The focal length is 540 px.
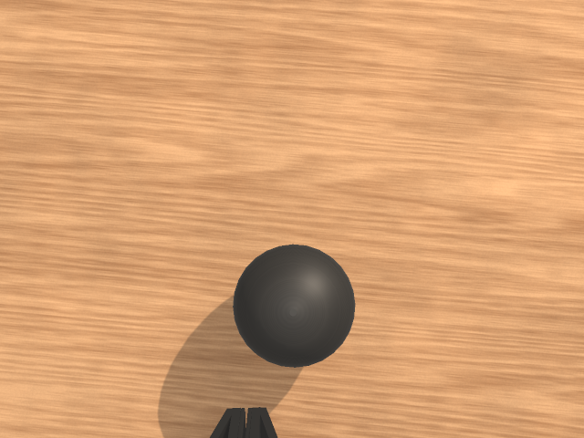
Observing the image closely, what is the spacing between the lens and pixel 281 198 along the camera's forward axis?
0.278m

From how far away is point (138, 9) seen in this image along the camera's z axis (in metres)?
0.284

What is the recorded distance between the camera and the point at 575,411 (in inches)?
10.63

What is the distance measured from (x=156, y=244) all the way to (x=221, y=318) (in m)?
0.051

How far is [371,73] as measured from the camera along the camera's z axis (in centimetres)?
28.0

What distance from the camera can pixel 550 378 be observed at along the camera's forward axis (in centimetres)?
27.1

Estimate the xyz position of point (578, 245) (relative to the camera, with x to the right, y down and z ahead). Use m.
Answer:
(0.146, 0.014, 0.274)

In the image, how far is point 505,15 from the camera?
280 mm

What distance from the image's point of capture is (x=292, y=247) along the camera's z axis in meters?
0.239

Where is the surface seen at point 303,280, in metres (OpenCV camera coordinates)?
(0.005, 0.026, 0.223)

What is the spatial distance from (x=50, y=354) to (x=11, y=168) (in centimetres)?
9.9

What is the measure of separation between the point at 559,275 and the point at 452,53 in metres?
0.126

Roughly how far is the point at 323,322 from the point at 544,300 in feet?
0.412

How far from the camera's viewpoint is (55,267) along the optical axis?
0.278 m
